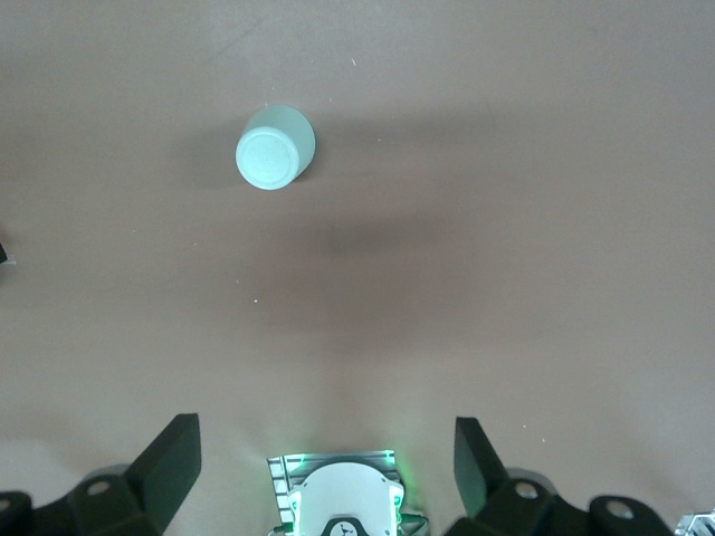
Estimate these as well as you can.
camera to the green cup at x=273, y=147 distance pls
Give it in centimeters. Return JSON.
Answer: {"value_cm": 37.9}
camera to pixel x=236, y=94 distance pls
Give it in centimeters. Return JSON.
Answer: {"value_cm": 43.5}
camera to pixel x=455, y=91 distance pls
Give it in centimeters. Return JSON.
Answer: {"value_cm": 43.8}
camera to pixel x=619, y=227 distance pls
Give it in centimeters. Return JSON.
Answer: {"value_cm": 51.0}
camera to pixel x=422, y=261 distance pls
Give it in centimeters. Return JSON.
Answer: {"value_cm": 52.5}
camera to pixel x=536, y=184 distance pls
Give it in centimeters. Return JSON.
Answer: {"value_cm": 48.5}
